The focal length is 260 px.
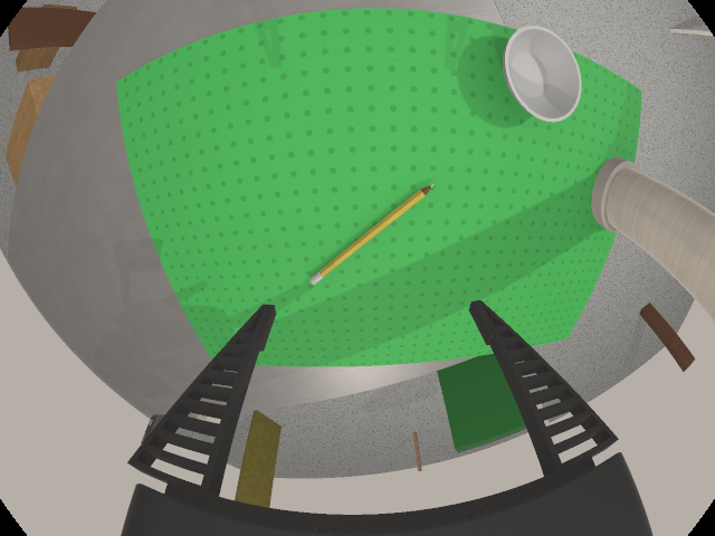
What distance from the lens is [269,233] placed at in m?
0.236

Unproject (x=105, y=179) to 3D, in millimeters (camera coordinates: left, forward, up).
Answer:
(287, 192, 101)

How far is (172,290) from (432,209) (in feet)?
1.031

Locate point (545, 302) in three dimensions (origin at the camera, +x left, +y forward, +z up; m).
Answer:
(-0.251, 0.289, -0.045)

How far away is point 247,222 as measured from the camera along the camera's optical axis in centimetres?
22.9

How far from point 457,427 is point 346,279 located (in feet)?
4.085

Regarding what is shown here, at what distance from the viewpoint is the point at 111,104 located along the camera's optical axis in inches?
5.84

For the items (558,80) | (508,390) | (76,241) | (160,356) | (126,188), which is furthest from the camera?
(508,390)

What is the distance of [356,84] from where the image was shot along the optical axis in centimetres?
16.7

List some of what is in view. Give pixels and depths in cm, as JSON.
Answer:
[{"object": "bowl", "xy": [542, 73], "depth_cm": 14.5}, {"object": "pencil", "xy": [371, 233], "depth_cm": 22.9}]

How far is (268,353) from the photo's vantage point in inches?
13.02

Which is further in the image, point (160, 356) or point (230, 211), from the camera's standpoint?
point (160, 356)

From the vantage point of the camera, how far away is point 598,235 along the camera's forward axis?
0.233 m

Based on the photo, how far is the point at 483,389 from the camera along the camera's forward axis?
1187 millimetres

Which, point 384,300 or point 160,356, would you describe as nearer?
point 384,300

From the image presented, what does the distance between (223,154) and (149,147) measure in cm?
8.9

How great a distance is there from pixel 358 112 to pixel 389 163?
49 mm

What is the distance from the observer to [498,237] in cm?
23.9
